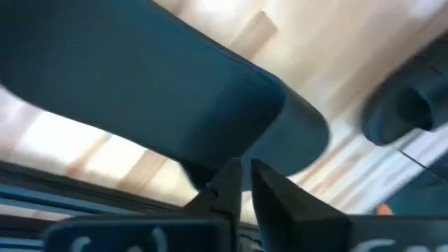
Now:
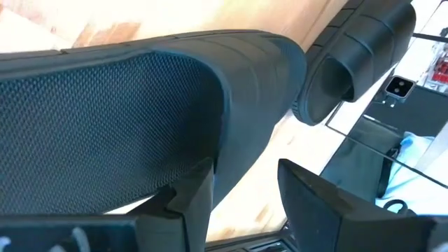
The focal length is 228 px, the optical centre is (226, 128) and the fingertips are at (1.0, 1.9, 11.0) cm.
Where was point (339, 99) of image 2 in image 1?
[413, 126]
